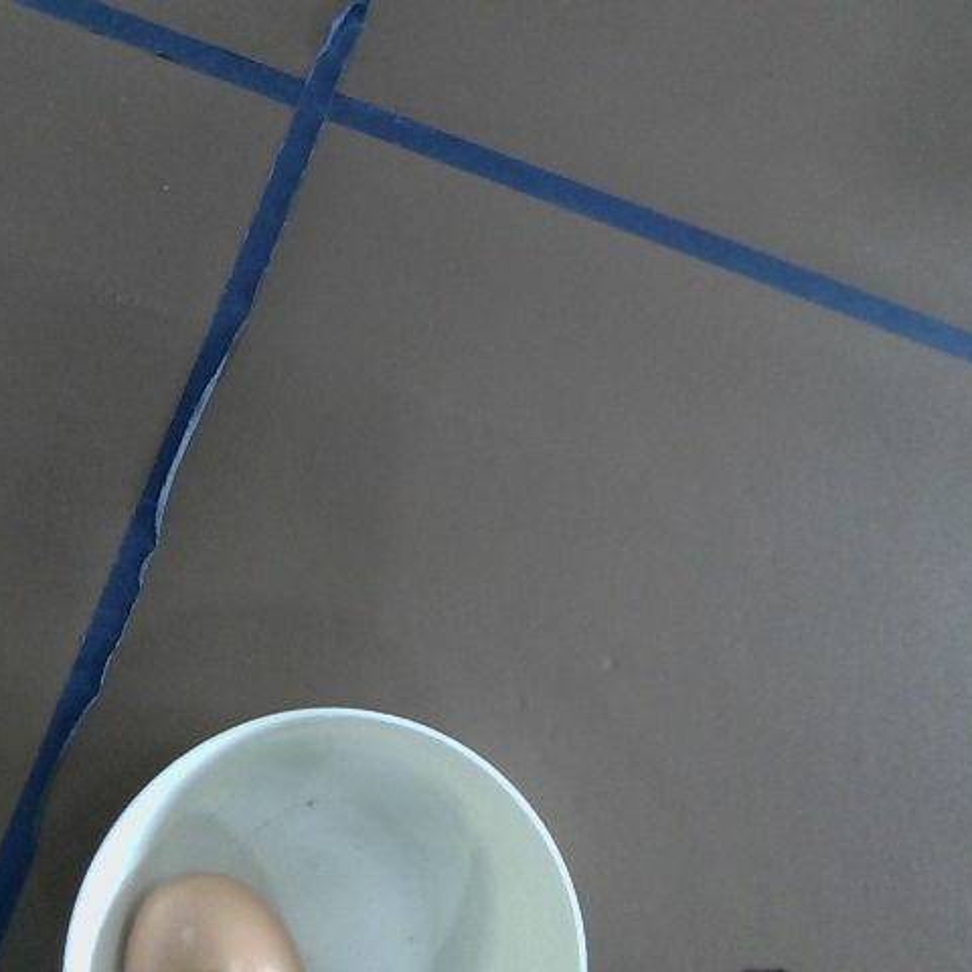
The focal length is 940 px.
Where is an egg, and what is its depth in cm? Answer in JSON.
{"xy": [203, 922], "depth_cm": 24.1}
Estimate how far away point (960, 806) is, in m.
0.29
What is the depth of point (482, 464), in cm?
28.7
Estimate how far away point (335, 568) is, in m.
0.28
